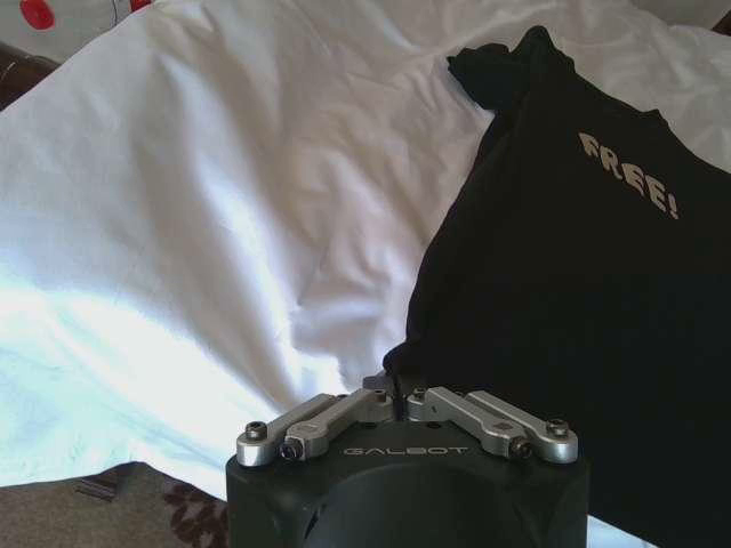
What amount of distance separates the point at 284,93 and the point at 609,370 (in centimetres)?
33.9

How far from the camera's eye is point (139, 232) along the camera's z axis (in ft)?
0.832

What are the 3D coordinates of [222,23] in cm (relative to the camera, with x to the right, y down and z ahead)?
(-11.7, -20.7, 36.0)

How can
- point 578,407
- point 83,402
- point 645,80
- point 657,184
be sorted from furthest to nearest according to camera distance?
point 645,80, point 657,184, point 578,407, point 83,402

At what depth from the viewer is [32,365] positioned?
0.786 ft

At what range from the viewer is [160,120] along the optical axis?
288mm

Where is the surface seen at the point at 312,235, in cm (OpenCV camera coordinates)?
(-3.9, -3.1, 31.8)

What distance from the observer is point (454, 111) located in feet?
1.614

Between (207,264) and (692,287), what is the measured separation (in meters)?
0.466

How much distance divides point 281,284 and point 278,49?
22.0cm

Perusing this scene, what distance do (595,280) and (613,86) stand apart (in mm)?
545

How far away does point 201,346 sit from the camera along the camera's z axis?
9.94 inches

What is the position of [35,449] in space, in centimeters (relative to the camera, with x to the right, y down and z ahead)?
(-21.3, 10.9, 28.7)

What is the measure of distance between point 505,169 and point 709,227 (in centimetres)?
34.0

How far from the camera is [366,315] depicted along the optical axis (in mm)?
307

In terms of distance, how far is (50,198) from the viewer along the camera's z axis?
0.234 meters

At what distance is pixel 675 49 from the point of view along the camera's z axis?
1.172 meters

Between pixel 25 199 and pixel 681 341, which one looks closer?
pixel 25 199

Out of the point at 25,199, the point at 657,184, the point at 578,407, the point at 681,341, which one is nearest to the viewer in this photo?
the point at 25,199

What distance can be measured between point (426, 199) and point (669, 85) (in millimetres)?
865

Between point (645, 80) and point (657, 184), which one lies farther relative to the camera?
point (645, 80)

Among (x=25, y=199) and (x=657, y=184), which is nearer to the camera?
(x=25, y=199)

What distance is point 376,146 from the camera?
39.4 cm
